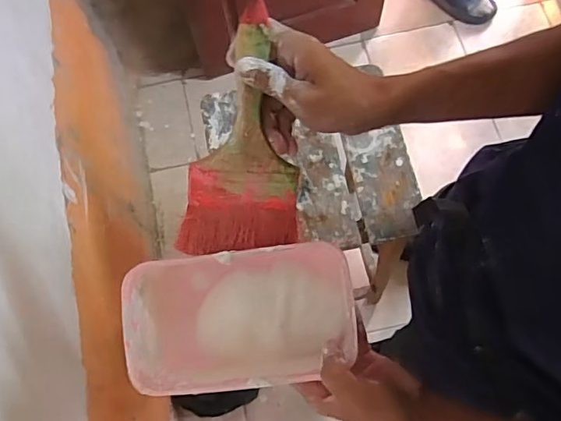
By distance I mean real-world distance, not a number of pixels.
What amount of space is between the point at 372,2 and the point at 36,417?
4.981 ft

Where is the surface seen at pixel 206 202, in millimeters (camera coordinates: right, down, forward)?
(-60, -7, 409)

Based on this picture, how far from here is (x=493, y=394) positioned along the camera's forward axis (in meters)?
0.467

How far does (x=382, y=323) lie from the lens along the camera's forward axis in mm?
1399

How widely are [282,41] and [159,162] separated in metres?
1.249

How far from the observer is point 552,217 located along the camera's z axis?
13.51 inches

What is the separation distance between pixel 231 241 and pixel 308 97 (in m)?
0.135

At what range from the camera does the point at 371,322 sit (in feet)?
4.610

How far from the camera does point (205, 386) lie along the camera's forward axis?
0.417 meters

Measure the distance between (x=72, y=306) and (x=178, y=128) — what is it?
3.031 feet

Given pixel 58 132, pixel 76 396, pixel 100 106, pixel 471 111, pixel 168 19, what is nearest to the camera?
pixel 471 111

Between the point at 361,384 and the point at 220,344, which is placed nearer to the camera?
the point at 361,384

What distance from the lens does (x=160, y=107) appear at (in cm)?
166.0

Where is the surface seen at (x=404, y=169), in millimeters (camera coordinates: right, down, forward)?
(187, -61, 757)

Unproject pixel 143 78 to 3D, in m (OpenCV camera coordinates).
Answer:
(-0.457, -0.441, 1.685)

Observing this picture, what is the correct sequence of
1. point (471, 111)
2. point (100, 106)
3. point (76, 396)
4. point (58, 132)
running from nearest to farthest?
1. point (471, 111)
2. point (76, 396)
3. point (58, 132)
4. point (100, 106)

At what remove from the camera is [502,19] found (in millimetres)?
1747

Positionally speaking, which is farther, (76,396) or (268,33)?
(76,396)

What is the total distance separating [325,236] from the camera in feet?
2.434

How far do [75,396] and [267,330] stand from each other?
42.5 cm

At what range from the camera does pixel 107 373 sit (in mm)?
884

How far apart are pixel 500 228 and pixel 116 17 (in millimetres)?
1340

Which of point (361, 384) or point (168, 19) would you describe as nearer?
point (361, 384)
